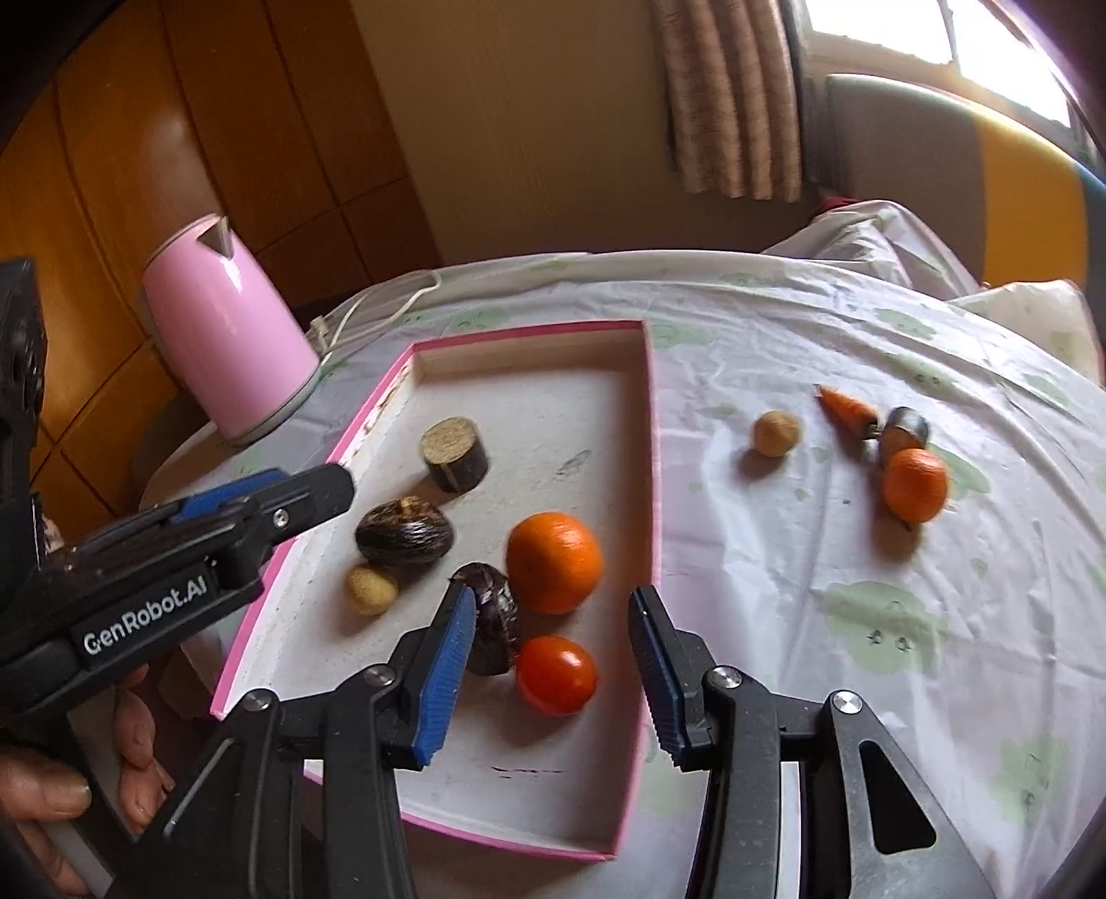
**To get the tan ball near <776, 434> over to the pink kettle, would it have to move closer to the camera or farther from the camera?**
farther

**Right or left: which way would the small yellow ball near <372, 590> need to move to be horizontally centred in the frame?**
right

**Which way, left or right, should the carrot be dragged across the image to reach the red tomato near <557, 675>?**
left

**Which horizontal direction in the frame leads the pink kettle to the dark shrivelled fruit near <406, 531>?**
right

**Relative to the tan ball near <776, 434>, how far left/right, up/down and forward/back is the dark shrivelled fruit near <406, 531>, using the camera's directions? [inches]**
left 7.3, then down 1.9, then back 0.7

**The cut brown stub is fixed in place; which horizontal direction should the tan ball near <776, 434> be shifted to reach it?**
left

